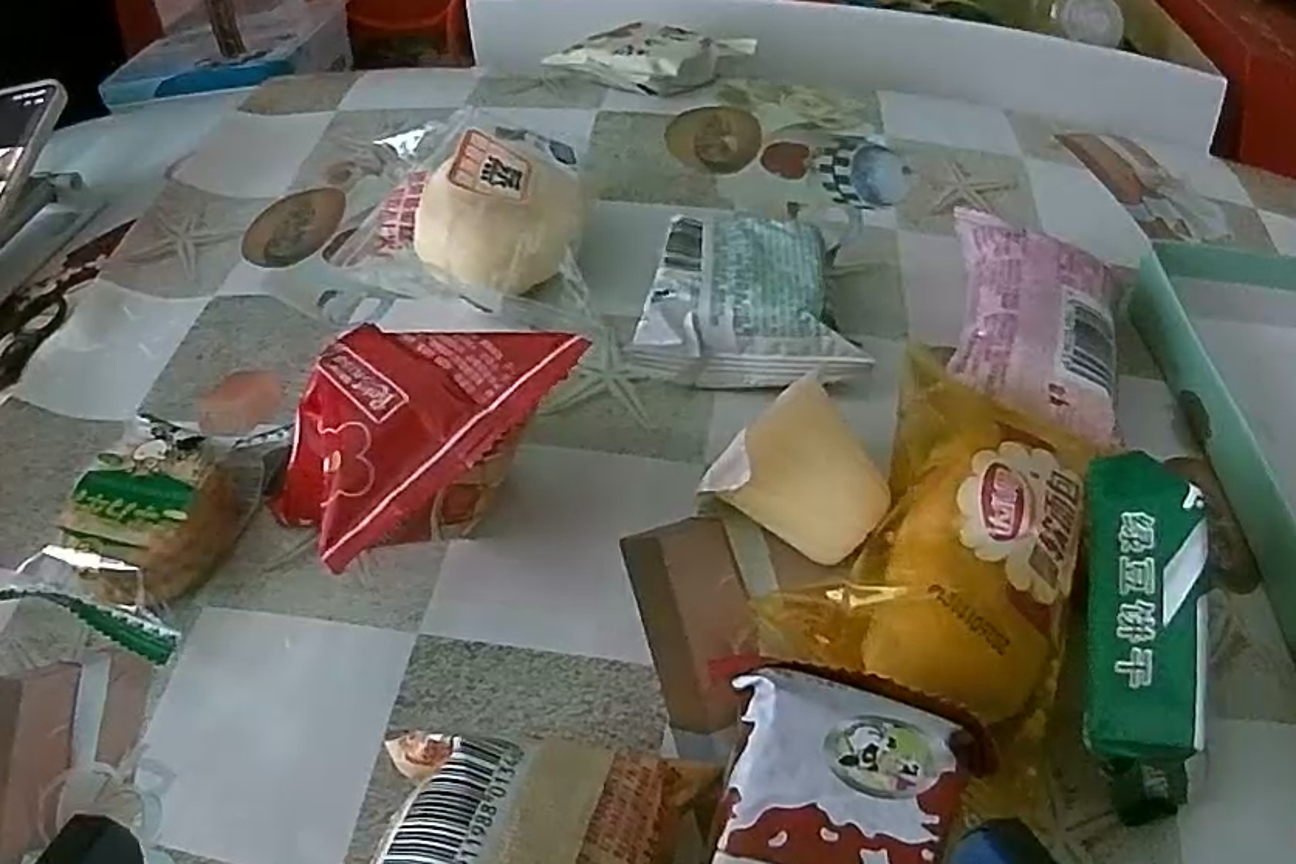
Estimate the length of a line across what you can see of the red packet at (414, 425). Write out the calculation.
Real size ≈ 5.2 cm
Edge pixels: (316, 362), (497, 479)
Size in pixels = √((497 − 316)² + (479 − 362)²) = 216 px
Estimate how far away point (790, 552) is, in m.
0.23
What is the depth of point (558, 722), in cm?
21.1
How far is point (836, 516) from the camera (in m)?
0.22
